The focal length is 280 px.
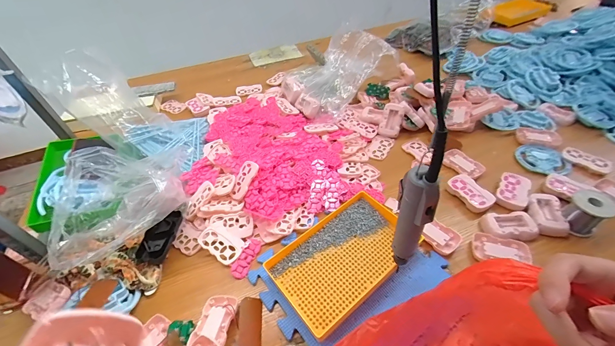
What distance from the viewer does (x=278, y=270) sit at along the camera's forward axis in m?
0.48

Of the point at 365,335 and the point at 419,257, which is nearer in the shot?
the point at 365,335

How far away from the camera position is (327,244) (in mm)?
508

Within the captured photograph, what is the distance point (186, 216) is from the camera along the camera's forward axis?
58.7 centimetres

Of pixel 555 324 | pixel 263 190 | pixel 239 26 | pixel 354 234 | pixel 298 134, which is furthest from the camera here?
pixel 239 26

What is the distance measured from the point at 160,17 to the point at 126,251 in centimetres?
110.1

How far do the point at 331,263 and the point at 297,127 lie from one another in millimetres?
399

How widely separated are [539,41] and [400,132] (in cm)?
76.7

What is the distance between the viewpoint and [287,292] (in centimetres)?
45.3

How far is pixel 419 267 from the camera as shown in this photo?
1.573 ft

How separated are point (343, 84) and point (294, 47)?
18.51 inches

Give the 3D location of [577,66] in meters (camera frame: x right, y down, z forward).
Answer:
(0.849, -0.335, 0.868)

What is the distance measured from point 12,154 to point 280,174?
2.25m

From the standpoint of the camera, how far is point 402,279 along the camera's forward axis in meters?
0.47

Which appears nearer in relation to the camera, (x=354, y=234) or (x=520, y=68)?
(x=354, y=234)

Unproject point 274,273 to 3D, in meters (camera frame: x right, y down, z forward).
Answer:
(-0.058, 0.173, 0.476)

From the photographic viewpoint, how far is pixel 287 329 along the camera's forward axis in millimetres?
425

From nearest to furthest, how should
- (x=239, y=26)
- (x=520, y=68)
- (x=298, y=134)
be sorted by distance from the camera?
1. (x=298, y=134)
2. (x=520, y=68)
3. (x=239, y=26)

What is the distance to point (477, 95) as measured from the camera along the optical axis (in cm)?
79.3

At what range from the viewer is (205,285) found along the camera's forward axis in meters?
0.50

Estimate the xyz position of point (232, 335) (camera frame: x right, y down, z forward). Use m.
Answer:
(-0.117, 0.251, 0.427)

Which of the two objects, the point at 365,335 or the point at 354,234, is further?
the point at 354,234

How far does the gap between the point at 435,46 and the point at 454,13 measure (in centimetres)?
113.2
